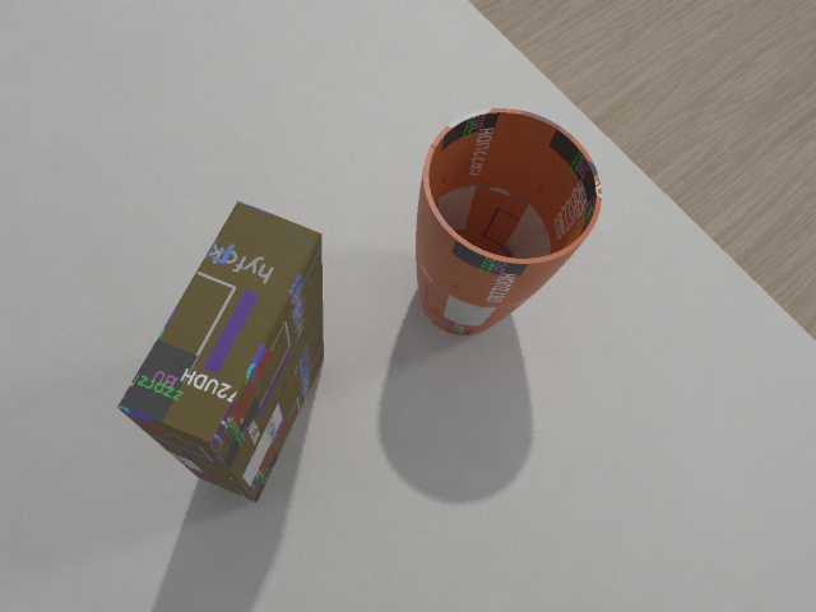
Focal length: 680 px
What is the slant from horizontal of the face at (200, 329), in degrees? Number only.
0
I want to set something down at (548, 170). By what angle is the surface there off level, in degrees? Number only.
87
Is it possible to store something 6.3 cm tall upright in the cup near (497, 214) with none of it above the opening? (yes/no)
yes
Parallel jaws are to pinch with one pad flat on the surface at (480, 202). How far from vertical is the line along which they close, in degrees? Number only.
83
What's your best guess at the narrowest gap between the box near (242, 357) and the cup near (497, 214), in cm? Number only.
4.3
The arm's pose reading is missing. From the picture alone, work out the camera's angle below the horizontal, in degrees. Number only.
66
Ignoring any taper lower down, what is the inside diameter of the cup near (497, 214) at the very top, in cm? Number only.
6.1
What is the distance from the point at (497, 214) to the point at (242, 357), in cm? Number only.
16.2
